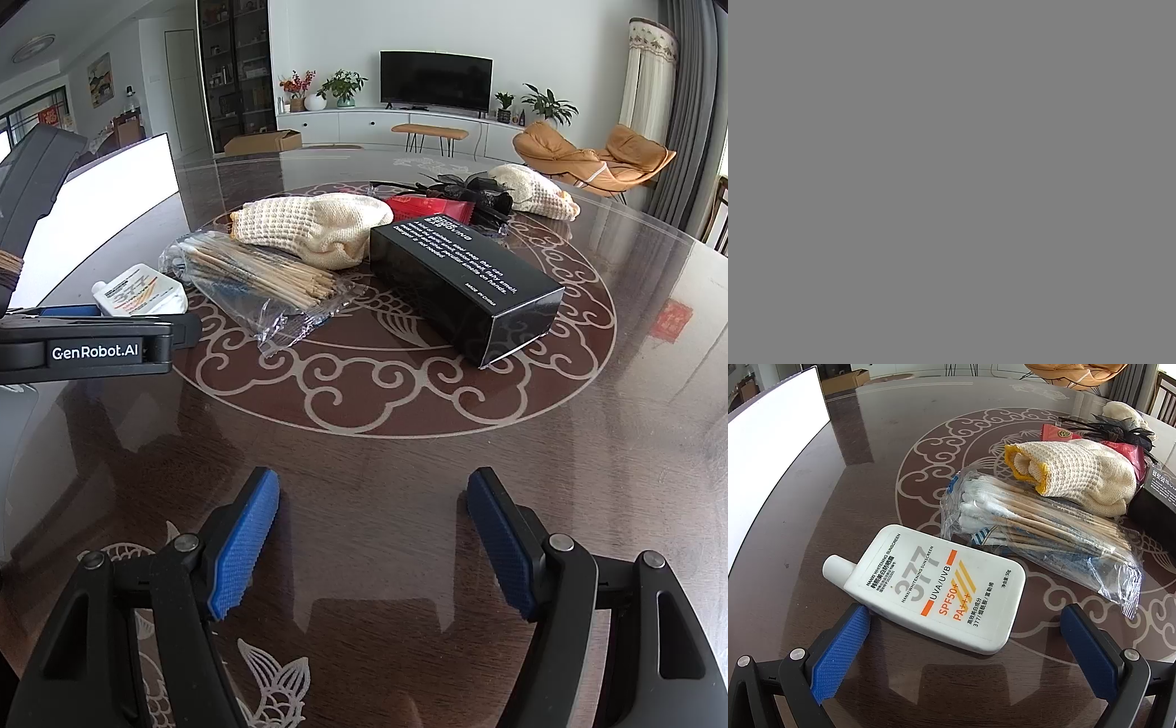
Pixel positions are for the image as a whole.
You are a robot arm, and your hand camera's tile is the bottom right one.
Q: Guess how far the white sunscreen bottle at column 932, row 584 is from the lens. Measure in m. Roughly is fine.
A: 0.11 m.
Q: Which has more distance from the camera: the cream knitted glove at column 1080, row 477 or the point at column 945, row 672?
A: The cream knitted glove at column 1080, row 477.
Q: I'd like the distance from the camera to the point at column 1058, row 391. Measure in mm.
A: 355 mm.
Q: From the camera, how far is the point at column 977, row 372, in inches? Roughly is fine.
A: 75 in.
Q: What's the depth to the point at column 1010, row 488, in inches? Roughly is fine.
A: 5 in.
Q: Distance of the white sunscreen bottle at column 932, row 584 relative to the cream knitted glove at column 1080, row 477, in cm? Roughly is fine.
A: 12 cm.
